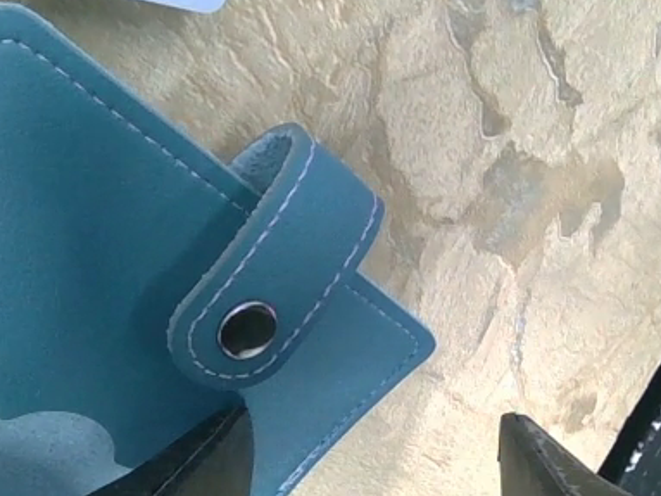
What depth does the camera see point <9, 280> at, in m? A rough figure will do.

approximately 0.12 meters

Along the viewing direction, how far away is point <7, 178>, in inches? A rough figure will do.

approximately 4 inches

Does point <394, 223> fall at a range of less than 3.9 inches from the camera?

no

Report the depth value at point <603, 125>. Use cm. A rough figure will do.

approximately 17 centimeters

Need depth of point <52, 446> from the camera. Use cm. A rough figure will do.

approximately 13 centimeters

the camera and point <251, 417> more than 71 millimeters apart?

yes

